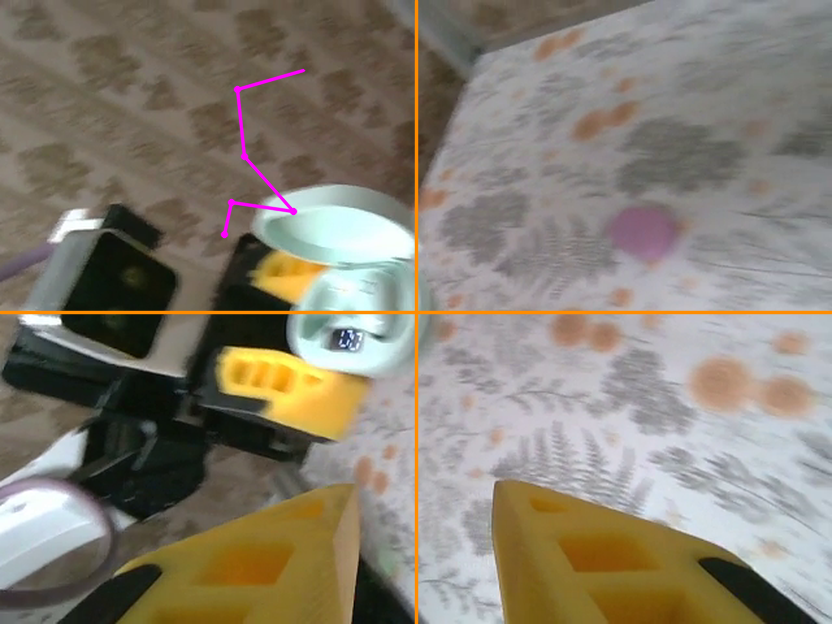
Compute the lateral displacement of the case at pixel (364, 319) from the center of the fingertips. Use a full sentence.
With respect to the gripper tips, the lateral displacement of the case at pixel (364, 319) is 0.8in to the left.
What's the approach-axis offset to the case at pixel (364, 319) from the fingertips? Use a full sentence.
Along the gripper's pointing direction, the case at pixel (364, 319) lies ahead of the fingertips by 3.4in.
